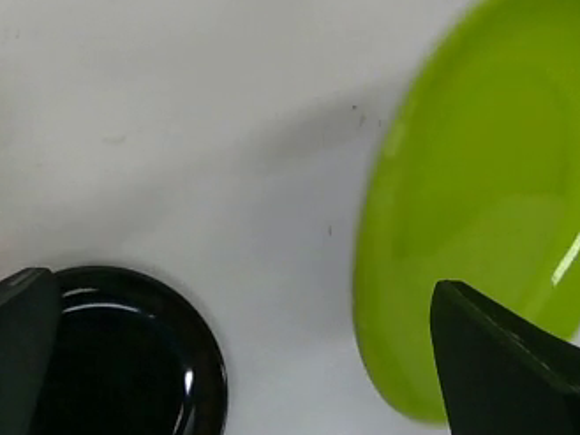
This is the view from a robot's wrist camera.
1. does the surface at (316, 344) exceed 0.6 metres in distance from the camera
Answer yes or no.
No
2. does the surface at (413, 376) exceed 0.09 metres in distance from the camera
Answer yes or no.
Yes
3. does the surface at (48, 212) exceed 0.18 metres in distance from the camera
Answer yes or no.
Yes
4. does the surface at (133, 302) exceed 0.3 metres in distance from the camera
Answer yes or no.
Yes
5. does the surface at (2, 222) exceed 0.2 metres in distance from the camera
Answer yes or no.
Yes
6. does the surface at (281, 219) exceed 0.58 metres in distance from the camera
Answer yes or no.
No
7. Let me know the depth of the surface at (515, 409). A rough figure will do.
About 0.10 metres
